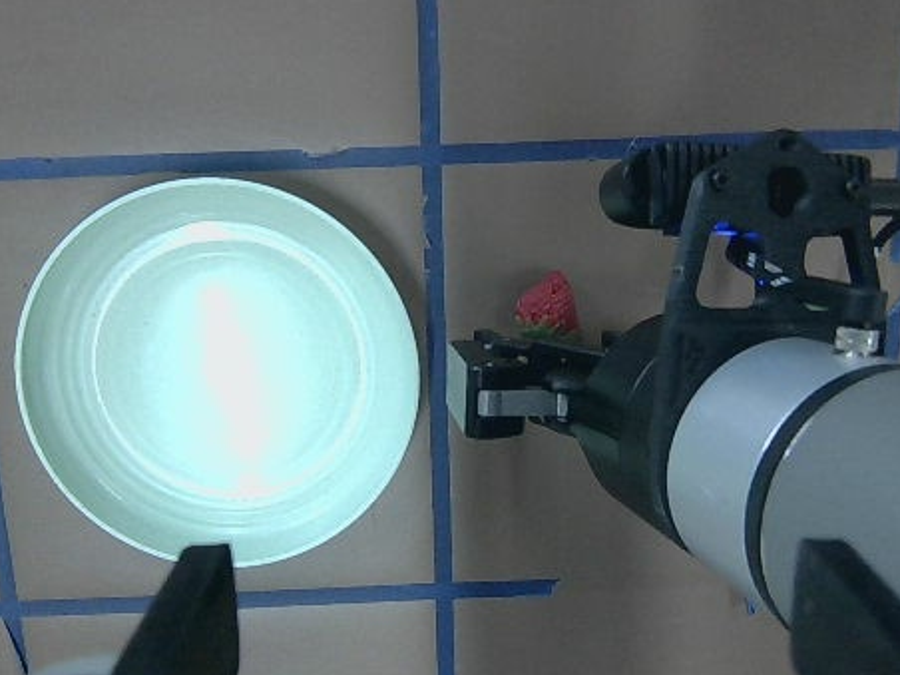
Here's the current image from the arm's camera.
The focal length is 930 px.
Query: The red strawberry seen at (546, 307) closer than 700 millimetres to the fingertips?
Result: Yes.
